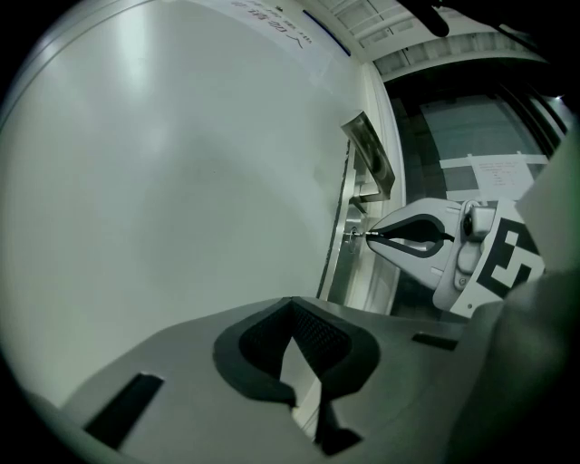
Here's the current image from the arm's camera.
depth reading for the spot at [255, 272] (m)	0.110
depth reading for the spot at [304, 174] (m)	0.141
depth reading for the spot at [341, 208] (m)	0.180
depth reading for the spot at [345, 124] (m)	0.092
depth reading for the spot at [270, 230] (m)	0.118
